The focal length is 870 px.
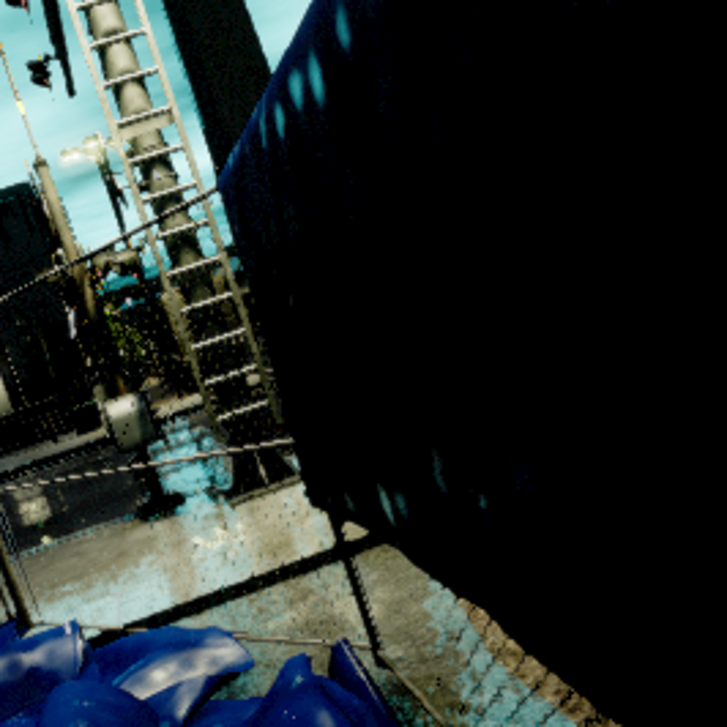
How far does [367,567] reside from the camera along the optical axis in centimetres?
756

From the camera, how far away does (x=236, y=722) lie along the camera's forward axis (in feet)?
17.0

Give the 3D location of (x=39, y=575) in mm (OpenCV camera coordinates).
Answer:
(-4096, 2683, 10337)

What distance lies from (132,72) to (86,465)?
14.8m

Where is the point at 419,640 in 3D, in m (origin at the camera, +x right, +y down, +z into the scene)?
(0.33, 1.86, 5.78)

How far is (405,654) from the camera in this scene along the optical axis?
5625 mm

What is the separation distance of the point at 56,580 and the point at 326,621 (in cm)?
470

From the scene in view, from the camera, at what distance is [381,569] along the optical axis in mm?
7392

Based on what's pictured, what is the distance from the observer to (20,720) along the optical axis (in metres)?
6.01

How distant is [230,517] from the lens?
33.9 ft

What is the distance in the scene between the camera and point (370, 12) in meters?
2.10

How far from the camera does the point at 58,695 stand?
5146 millimetres

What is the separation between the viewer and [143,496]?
50.7 ft

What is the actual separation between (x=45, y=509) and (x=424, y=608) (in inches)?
527

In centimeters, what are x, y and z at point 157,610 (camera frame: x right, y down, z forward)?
(-189, 225, 753)
